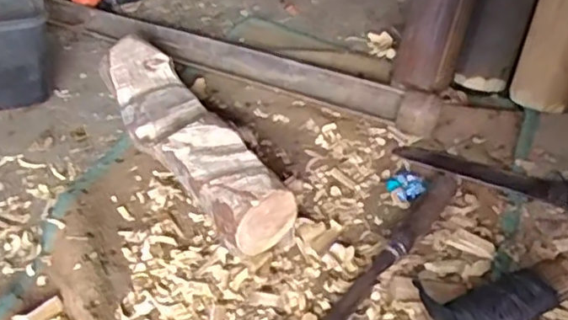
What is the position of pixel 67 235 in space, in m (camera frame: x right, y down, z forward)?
(-0.202, 0.071, 0.586)

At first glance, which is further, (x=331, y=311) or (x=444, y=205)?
(x=444, y=205)

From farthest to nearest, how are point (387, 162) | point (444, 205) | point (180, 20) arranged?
point (180, 20), point (387, 162), point (444, 205)

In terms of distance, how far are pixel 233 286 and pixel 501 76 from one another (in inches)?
15.96

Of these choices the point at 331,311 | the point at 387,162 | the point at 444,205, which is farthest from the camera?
the point at 387,162

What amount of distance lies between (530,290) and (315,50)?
399mm

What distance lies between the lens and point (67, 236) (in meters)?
0.585

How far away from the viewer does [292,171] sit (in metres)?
0.688

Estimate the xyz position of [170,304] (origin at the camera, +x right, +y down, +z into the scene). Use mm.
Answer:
(-99, 126, 558)

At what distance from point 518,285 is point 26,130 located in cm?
53.6

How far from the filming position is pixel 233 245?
1.892ft

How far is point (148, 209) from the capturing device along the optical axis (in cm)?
63.5

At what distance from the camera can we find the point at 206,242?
0.610m

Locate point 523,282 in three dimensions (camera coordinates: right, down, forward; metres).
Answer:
(0.197, 0.102, 0.560)

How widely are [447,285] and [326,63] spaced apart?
13.04 inches

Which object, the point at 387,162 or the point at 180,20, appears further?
the point at 180,20

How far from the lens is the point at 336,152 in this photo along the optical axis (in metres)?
0.710

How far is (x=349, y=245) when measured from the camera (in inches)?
24.68

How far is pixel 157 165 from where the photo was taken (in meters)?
0.682

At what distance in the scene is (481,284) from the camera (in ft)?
1.925

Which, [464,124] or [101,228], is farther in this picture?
[464,124]

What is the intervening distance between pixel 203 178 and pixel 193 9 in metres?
0.385

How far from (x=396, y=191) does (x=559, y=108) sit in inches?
8.47
